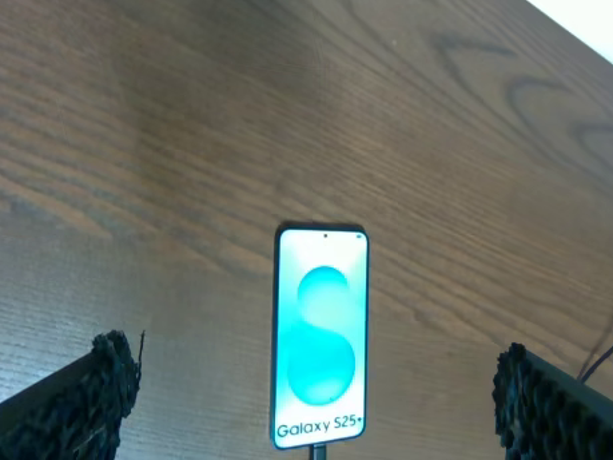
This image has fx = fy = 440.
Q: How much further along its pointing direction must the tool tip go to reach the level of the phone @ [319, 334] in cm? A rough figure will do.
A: 18 centimetres
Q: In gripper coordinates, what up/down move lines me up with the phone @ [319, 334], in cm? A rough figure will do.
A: down by 14 centimetres
